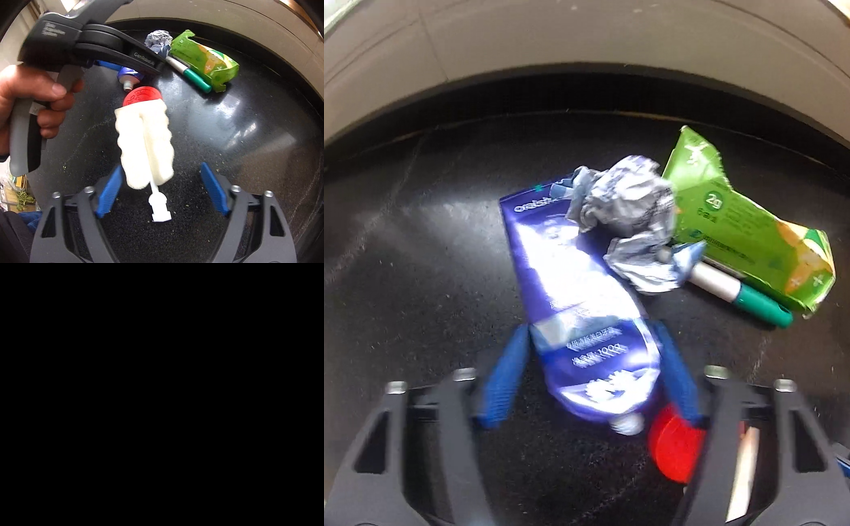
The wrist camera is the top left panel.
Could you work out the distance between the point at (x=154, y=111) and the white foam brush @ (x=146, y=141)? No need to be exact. They're about 3 cm apart.
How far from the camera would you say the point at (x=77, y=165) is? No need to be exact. Looks like 15 cm.
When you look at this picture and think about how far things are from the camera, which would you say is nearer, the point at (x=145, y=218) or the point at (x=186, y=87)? The point at (x=145, y=218) is closest.
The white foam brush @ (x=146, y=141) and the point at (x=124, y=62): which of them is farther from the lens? the white foam brush @ (x=146, y=141)
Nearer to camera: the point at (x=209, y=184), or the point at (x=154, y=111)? The point at (x=209, y=184) is in front.
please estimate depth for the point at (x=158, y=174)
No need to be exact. About 10 cm from the camera.
